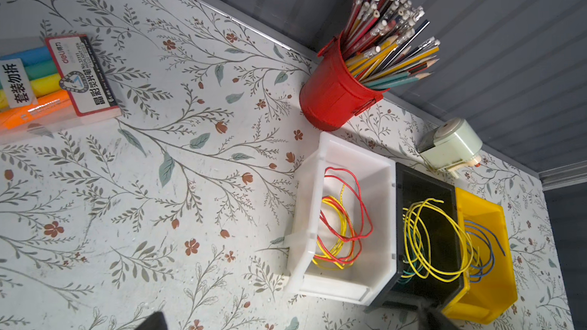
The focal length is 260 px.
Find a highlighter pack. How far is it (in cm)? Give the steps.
Pixel: (10, 91)
Opposite edges: (16, 40), (25, 138)
Apparent size = √((25 − 16)² + (138 − 40)²) = 98 px
Physical size ≈ 10.0 cm
Depth = focal length × physical size / apparent size = 260 × 10.0 / 98 = 26.5 cm
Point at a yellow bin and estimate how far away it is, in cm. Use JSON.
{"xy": [489, 296], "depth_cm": 42.2}
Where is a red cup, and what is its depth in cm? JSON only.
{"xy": [333, 96], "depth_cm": 36.1}
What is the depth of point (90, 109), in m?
0.28
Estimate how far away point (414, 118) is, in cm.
53.9
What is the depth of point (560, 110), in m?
0.53
